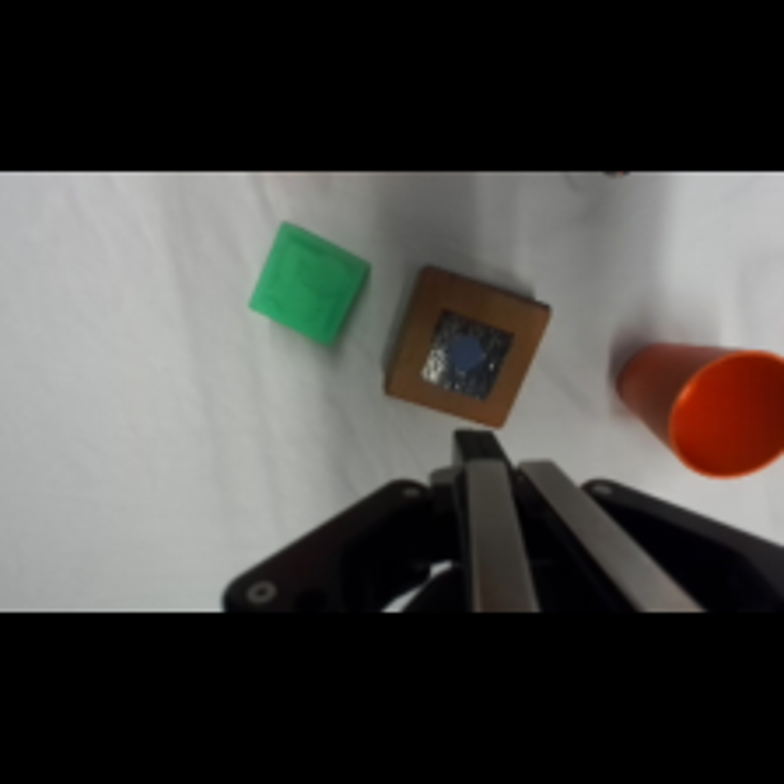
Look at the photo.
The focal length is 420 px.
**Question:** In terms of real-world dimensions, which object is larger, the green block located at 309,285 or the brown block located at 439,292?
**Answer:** The brown block

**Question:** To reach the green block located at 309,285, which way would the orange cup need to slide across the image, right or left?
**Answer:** Left

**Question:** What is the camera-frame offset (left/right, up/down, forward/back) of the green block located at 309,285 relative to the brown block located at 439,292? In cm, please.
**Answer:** 8.0cm to the left, 0.1cm up and 1.4cm back

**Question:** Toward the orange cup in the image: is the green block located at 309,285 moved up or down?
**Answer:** Down

